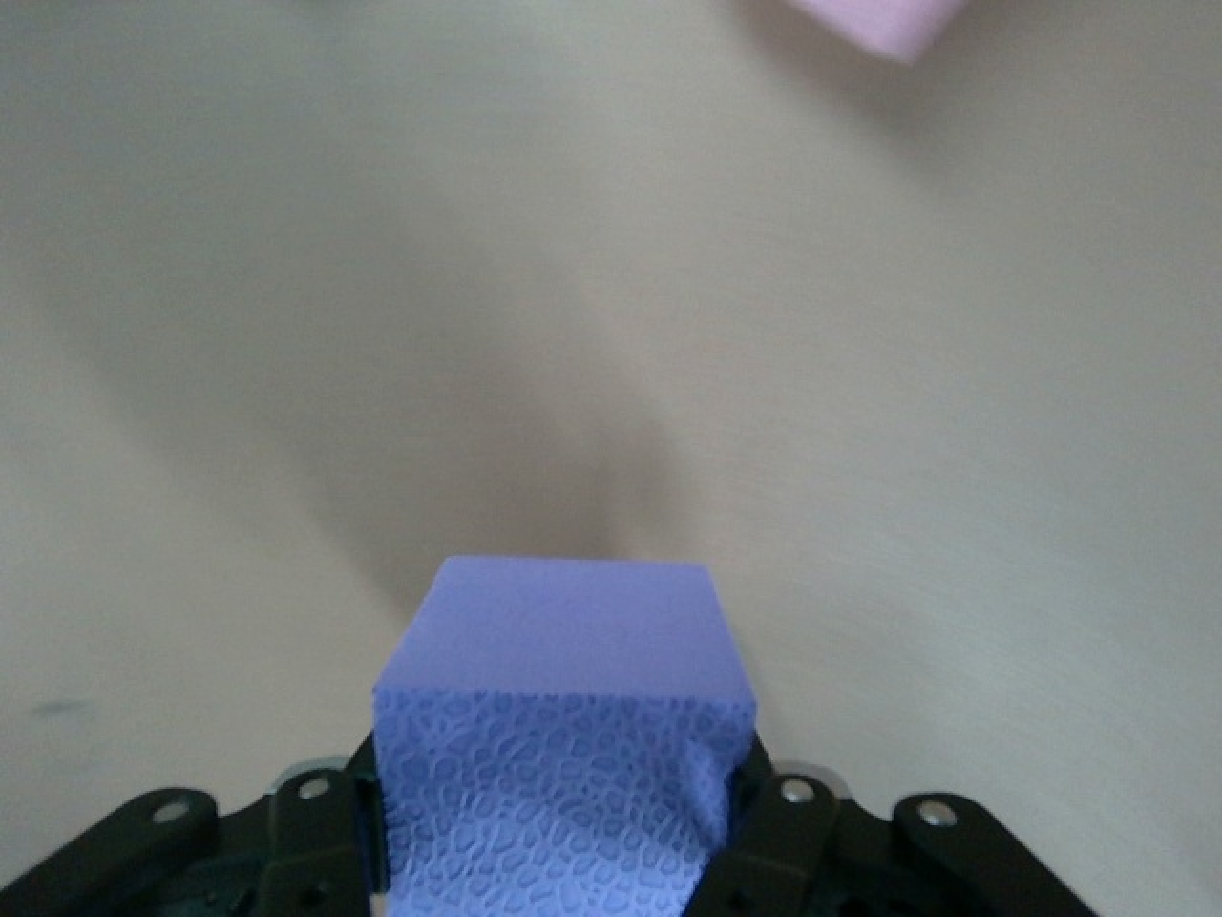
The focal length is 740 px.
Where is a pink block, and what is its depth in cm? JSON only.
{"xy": [898, 29], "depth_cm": 18.4}
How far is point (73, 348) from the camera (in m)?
0.222
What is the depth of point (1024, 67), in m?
0.191
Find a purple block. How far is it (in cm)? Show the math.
Pixel: (566, 705)
Endpoints: (375, 737), (751, 737)
Apparent size = 751 - 375 = 376 px
Real size ~ 5.7 cm
Depth = focal length * real size / apparent size = 740 * 5.7 / 376 = 11.2 cm
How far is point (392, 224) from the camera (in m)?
0.209
